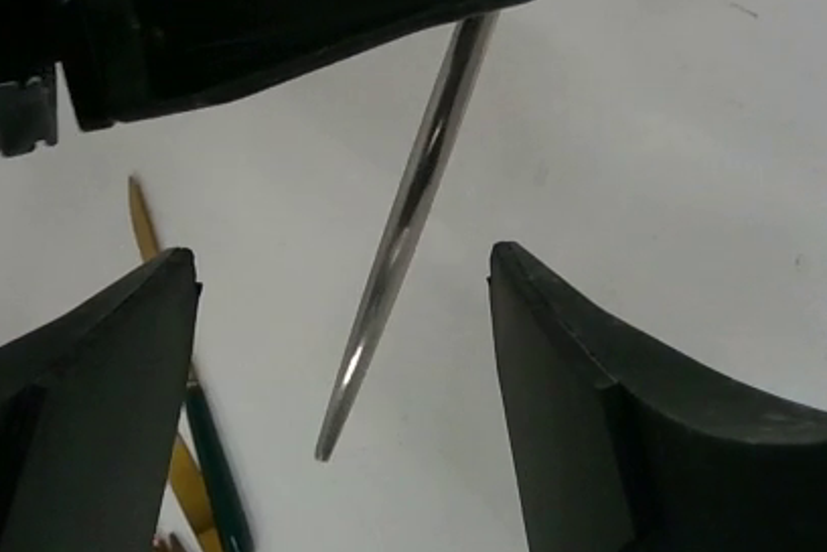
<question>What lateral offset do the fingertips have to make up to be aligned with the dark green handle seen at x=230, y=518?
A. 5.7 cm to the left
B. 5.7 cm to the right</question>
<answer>A.</answer>
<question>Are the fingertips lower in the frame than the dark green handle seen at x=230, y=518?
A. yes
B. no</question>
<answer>B.</answer>
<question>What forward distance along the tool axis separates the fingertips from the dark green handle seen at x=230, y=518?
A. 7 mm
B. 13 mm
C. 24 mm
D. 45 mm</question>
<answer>C.</answer>
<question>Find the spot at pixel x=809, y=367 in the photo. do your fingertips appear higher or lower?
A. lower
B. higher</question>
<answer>B.</answer>
